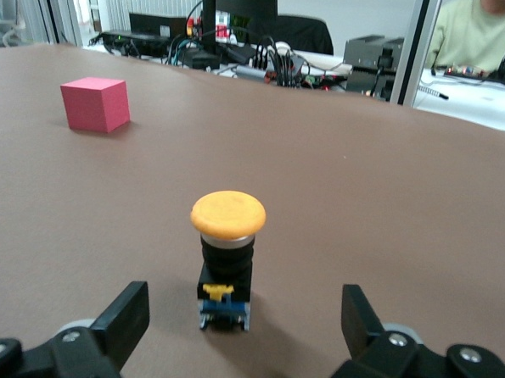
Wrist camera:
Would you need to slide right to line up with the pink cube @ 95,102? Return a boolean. false
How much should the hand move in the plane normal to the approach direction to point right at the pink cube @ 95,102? Left: 0.213 m, up: 0.138 m.
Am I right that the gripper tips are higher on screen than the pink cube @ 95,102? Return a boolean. False.
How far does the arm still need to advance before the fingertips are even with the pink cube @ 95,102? Approximately 0.273 m.
